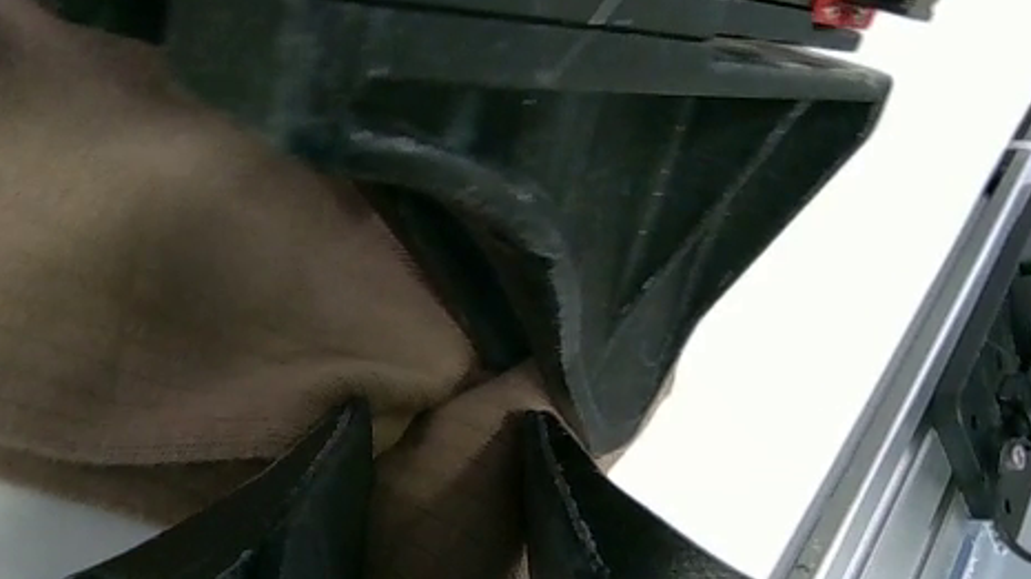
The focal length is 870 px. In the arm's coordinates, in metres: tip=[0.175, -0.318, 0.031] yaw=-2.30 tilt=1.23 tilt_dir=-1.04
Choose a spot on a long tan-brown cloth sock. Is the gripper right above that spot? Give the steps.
Long tan-brown cloth sock: at (41, 296)
Where the gripper would land: (442, 426)
Offset right in the image ≈ -0.061 m
Offset up in the image ≈ 0.016 m
Image right, in the arm's axes = (cos(yaw), sin(yaw)) = (cos(-2.30), sin(-2.30)) = (-0.666, -0.746)
Image up, in the arm's axes = (-sin(yaw), cos(yaw)) = (0.746, -0.666)
Move = offset right * image right + offset up * image up = -0.061 * (-0.666, -0.746) + 0.016 * (0.746, -0.666) = (0.053, 0.035) m
Target = tip + move = (0.175, -0.318) + (0.053, 0.035) = (0.228, -0.283) m
Distance to move = sqrt(0.053^2 + 0.035^2) = 0.064 m
Lined up (within 0.02 m)? 0.064 >= 0.02, so no
